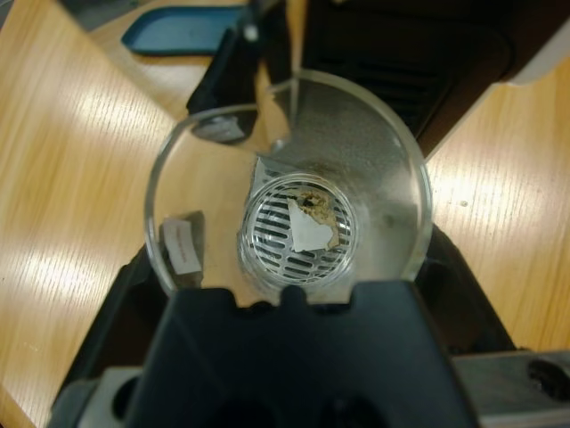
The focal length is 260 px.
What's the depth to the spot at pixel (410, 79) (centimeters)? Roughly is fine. ~7 cm
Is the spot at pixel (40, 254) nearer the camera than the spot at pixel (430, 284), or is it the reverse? The spot at pixel (430, 284)
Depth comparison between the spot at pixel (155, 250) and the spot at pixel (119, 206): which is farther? The spot at pixel (119, 206)
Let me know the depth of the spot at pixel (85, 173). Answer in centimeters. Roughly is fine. ~21 cm
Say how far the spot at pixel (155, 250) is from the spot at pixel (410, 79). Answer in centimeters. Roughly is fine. ~9 cm
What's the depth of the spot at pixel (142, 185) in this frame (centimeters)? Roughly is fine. ~20 cm
